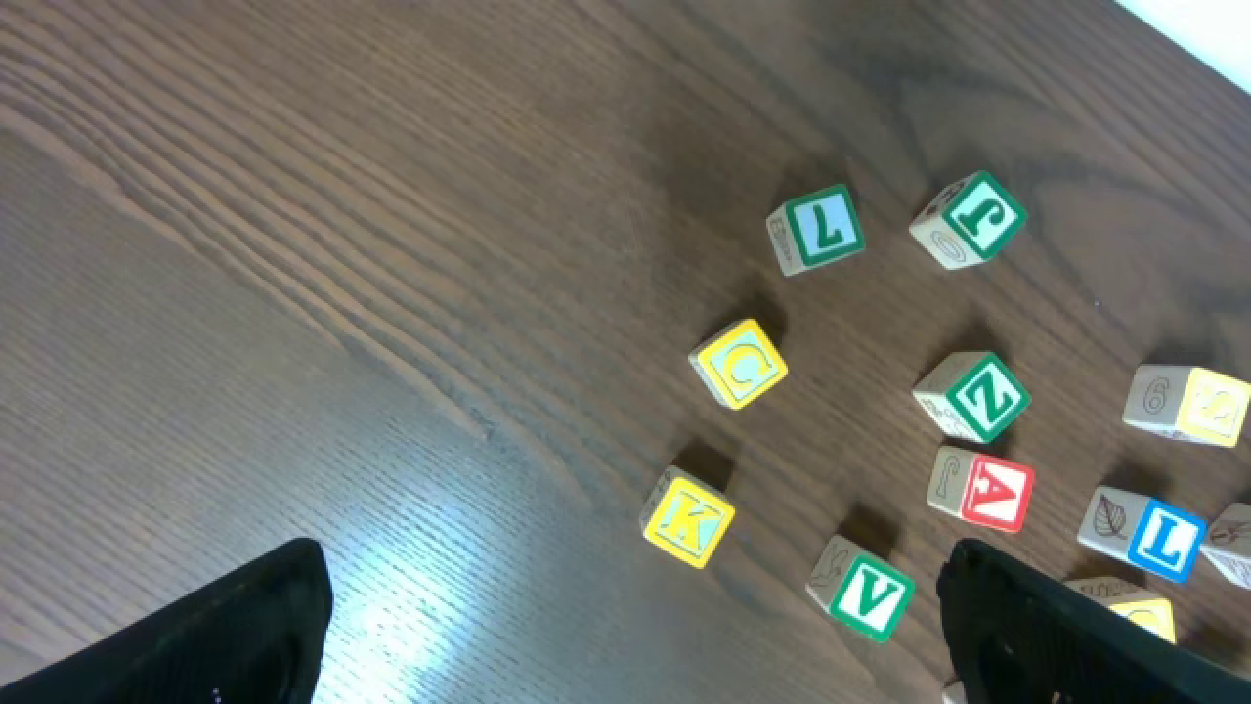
the yellow-faced cube near (735, 360) grasp width: 3.2cm
the yellow-faced cube near (735, 360) depth from viewpoint: 27.0cm
